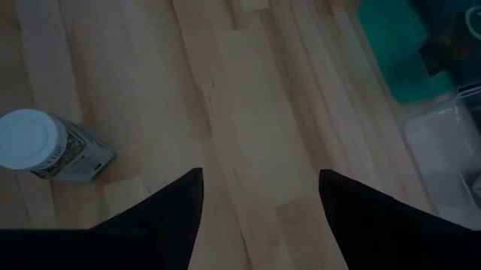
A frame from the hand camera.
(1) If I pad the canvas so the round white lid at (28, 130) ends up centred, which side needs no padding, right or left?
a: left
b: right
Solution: b
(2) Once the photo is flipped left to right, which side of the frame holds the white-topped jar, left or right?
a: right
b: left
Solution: a
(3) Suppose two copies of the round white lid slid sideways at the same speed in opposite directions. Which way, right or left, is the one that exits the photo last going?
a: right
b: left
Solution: a
